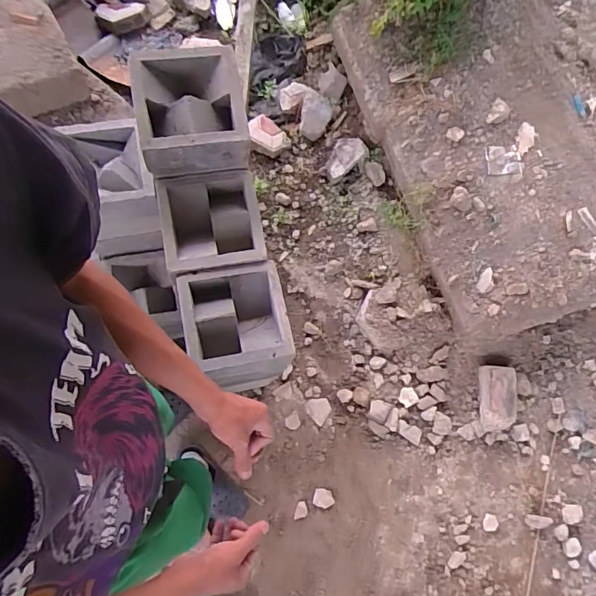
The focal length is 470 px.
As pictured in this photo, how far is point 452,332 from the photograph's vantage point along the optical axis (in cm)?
155.9

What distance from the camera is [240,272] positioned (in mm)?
920

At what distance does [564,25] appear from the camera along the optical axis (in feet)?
5.13

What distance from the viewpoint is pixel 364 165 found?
167.3 cm

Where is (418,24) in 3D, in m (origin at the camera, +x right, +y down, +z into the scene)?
(0.361, -0.820, 1.408)

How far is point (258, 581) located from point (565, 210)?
143.9 cm

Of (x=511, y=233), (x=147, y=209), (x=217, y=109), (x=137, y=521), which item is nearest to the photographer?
(x=137, y=521)

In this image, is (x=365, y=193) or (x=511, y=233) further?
(x=365, y=193)

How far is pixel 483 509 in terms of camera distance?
150.4 centimetres

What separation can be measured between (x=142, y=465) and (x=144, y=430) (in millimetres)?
35

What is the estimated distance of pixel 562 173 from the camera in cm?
143.1

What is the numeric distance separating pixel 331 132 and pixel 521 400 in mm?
1139

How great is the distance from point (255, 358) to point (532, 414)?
3.772 feet

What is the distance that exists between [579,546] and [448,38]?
161.6 cm

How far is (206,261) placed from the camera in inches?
35.62

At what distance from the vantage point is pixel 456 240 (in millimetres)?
1446

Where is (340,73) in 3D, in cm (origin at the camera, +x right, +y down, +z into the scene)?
(14.9, -79.7, 166.4)

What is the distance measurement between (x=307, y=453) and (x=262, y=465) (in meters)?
0.15

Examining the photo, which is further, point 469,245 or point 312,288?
point 312,288

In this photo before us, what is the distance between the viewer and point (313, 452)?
1.51 m

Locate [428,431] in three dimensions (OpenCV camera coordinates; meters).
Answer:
(0.430, 0.440, 1.542)

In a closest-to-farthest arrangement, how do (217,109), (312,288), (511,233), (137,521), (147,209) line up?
(137,521) < (217,109) < (147,209) < (511,233) < (312,288)

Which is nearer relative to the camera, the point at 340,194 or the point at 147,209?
the point at 147,209
